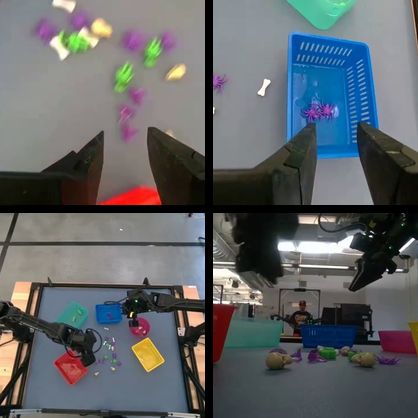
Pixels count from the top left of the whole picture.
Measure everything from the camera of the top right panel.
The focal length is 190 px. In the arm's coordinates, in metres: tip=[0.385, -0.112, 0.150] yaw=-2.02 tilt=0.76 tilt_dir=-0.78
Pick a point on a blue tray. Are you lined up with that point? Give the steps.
Blue tray: at (363, 90)
Spot straight below the gripper: (291, 153)
Error right in the picture ≈ 0.088 m
Error up in the picture ≈ 0.083 m
Picture right, in the arm's axes = (cos(yaw), sin(yaw)) = (cos(-2.02), sin(-2.02)) = (-0.434, -0.901)
Picture up, in the arm's axes = (-sin(yaw), cos(yaw)) = (0.901, -0.434)
Move = error right * picture right + error up * picture up = 0.088 * (-0.434, -0.901) + 0.083 * (0.901, -0.434) = (0.037, -0.115) m
New position = tip + move = (0.385, -0.112) + (0.037, -0.115) = (0.422, -0.227) m
Length of the move = sqrt(0.037^2 + (-0.115)^2) = 0.121 m
Lined up (within 0.02 m)? 0.121 >= 0.02, so no
